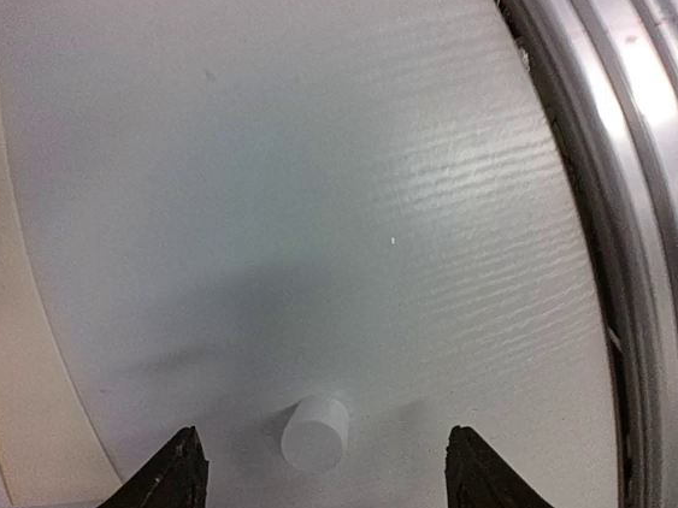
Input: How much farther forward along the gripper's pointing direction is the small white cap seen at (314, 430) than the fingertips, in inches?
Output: Around 0.7 inches to go.
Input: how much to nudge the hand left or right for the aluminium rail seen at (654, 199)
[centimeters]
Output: 10.8 centimeters to the right, approximately.
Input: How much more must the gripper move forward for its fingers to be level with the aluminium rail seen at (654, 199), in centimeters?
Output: Roughly 4.0 centimeters ahead of the tips.
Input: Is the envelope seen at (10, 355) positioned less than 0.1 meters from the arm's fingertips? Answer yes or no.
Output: No.
